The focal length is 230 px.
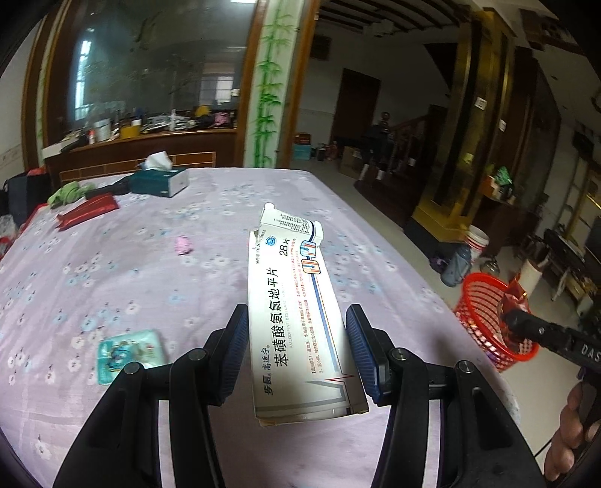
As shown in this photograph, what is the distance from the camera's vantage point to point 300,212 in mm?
505

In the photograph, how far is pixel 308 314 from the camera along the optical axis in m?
0.12

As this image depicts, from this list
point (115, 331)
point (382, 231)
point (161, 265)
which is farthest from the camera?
point (382, 231)

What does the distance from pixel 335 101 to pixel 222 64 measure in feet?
13.07

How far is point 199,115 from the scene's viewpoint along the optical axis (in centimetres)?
92.2

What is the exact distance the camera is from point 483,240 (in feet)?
5.95

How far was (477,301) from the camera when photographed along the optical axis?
360 millimetres

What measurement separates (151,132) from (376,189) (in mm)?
2749

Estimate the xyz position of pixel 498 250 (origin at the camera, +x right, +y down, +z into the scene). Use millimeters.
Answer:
(2480, 4, 2089)

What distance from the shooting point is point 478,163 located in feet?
4.70

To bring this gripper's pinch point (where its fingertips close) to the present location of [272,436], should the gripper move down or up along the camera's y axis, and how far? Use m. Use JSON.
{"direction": "down", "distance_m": 0.122}

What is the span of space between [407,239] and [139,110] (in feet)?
8.00

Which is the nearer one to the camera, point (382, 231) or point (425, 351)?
point (425, 351)

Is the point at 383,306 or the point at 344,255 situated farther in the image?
the point at 344,255

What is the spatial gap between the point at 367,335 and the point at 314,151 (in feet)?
15.49

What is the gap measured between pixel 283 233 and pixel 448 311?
0.29m

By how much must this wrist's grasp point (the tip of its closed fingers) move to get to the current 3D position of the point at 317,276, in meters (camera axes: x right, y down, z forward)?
(0.011, -0.019, 0.006)

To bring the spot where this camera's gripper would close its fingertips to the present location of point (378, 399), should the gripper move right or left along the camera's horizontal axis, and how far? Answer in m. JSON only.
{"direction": "right", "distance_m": 0.028}

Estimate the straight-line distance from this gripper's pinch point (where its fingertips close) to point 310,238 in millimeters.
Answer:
49

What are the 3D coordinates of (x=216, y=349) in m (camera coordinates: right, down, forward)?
(-0.032, 0.039, 0.080)

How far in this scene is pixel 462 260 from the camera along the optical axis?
1471mm

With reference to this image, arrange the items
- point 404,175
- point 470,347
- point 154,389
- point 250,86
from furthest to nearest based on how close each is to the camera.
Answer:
point 404,175, point 250,86, point 470,347, point 154,389

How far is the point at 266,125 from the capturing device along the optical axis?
1.14 metres

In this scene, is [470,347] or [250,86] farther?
[250,86]

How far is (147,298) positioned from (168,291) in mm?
31

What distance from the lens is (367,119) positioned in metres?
4.36

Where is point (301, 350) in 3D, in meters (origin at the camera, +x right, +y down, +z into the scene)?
(0.001, 0.047, 0.101)
